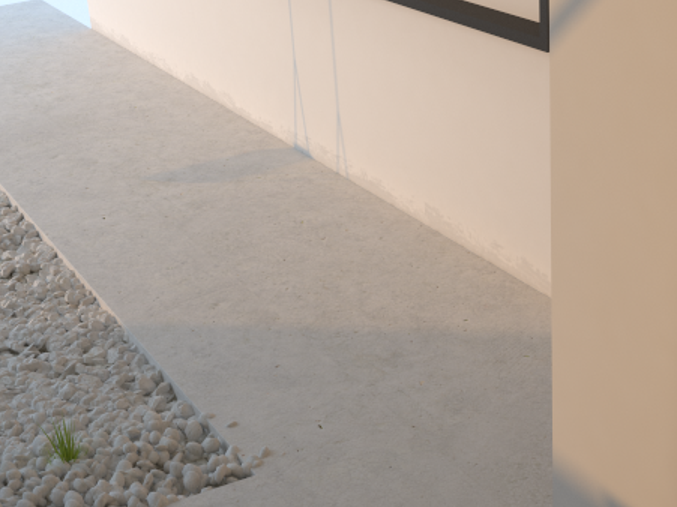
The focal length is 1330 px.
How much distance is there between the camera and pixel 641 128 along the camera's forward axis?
6.22 ft

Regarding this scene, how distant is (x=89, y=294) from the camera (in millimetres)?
4062

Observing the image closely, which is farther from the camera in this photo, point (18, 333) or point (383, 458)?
point (18, 333)

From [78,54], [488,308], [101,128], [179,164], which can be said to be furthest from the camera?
[78,54]

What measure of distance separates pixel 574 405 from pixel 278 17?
3.03m

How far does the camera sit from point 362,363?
348cm

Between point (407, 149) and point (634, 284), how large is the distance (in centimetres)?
235

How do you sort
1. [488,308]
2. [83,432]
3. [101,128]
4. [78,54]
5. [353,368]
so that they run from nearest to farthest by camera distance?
[83,432], [353,368], [488,308], [101,128], [78,54]

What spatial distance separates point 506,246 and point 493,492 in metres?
1.15

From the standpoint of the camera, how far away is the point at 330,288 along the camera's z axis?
3.92 meters

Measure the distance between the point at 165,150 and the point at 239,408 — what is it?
2.12 m

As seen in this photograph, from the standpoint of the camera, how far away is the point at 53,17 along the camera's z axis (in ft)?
25.1

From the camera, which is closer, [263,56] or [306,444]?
[306,444]

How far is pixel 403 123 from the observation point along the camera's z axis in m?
4.29

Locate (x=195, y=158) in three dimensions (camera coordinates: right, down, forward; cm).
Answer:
(-55, -37, 511)

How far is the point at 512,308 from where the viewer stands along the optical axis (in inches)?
147

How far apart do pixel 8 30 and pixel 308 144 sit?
10.2 feet

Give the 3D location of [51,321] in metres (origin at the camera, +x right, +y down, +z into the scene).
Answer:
(-0.85, 0.20, 3.88)

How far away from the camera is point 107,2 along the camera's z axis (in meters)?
6.90

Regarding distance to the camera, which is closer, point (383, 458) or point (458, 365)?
point (383, 458)

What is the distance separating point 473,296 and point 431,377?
483 millimetres

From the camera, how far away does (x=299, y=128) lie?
505 cm

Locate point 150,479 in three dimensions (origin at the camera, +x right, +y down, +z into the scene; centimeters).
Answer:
(-43, 52, 301)
